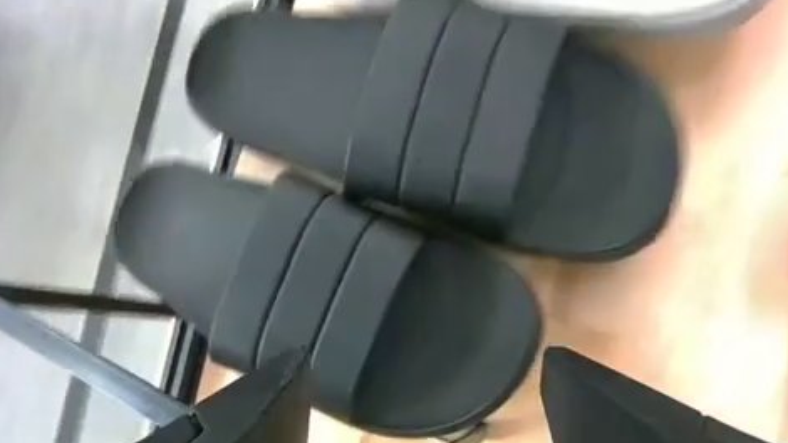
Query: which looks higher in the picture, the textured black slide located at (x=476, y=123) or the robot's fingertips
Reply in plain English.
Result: In the picture, the textured black slide located at (x=476, y=123) appears higher than the robot's fingertips.
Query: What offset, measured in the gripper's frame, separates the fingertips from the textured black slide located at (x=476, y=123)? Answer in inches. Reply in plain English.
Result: Shift 1.3 inches right, 1.4 inches up and 6.3 inches forward.
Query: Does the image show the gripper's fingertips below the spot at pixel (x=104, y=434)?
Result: No.
